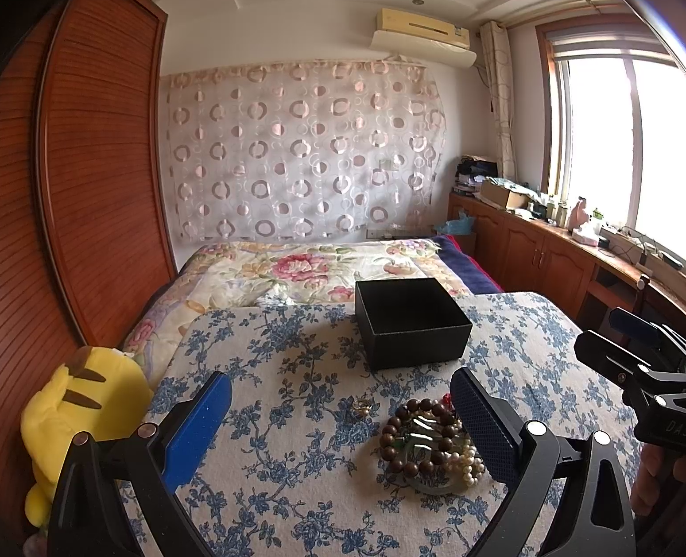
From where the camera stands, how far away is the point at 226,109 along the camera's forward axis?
1666 mm

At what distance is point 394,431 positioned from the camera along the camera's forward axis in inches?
8.78

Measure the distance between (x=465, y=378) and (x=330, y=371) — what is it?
0.240 meters

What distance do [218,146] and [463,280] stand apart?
1938 mm

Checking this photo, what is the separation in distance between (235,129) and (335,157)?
0.821 m

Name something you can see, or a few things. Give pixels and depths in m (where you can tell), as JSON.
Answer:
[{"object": "open black box", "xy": [410, 322], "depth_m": 0.393}, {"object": "blue-flowered cloth", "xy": [276, 503], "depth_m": 0.166}, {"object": "wooden wardrobe", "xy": [90, 180]}, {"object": "floral quilt", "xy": [297, 269], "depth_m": 1.258}, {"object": "small gold ring", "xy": [362, 406]}, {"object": "brown wooden bead bracelet", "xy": [419, 435]}]

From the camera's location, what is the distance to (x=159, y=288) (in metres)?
1.055

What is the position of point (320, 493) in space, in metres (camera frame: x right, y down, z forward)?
(-0.019, 0.182, 0.178)

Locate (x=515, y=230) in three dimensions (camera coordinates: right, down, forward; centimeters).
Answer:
(111.4, -32.8, 149.6)

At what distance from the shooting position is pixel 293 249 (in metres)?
1.459

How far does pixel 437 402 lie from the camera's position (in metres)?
0.267

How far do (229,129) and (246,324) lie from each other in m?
1.959

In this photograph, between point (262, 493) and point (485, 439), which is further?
point (262, 493)

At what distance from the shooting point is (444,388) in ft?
0.938

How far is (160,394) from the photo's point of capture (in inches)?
10.20

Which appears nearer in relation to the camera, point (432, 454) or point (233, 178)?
point (432, 454)

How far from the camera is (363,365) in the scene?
0.325m

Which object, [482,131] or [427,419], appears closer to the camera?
[427,419]
